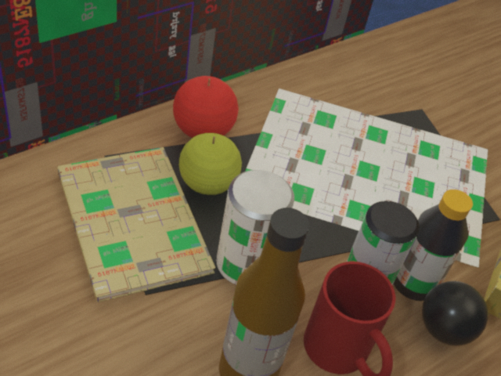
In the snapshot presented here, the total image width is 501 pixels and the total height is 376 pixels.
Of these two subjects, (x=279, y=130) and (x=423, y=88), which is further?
(x=423, y=88)

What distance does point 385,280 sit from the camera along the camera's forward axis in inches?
27.35

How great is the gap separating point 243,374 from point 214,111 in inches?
13.11

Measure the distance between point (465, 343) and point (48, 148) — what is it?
1.730ft

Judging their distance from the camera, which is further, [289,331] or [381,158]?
[381,158]

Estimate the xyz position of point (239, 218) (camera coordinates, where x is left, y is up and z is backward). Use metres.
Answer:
(0.011, -0.029, -0.703)

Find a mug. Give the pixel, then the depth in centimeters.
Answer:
(343, 334), 67.6 centimeters

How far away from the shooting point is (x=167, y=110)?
95.4 centimetres

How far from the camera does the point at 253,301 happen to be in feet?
1.951

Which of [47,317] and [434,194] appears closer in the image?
[47,317]

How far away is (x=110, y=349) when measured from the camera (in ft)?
2.339

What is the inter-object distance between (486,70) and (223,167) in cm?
51.4

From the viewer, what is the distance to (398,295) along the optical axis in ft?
2.640

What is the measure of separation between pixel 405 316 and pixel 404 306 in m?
0.013

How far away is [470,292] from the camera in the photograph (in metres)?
0.737

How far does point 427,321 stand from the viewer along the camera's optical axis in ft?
2.454

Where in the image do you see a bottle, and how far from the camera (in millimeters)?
(267, 301), 589 millimeters

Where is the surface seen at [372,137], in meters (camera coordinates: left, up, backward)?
(-0.163, 0.068, -0.970)

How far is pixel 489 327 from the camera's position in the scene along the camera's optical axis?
2.602 ft
